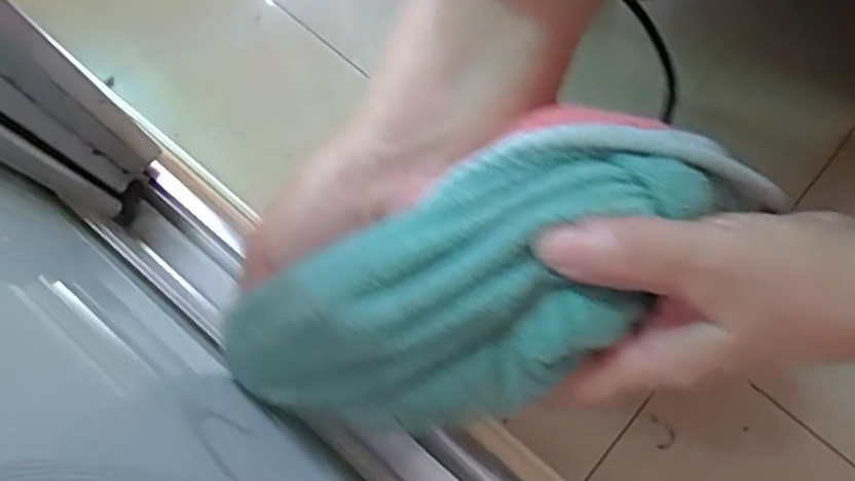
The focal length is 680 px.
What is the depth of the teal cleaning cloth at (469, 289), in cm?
23.7
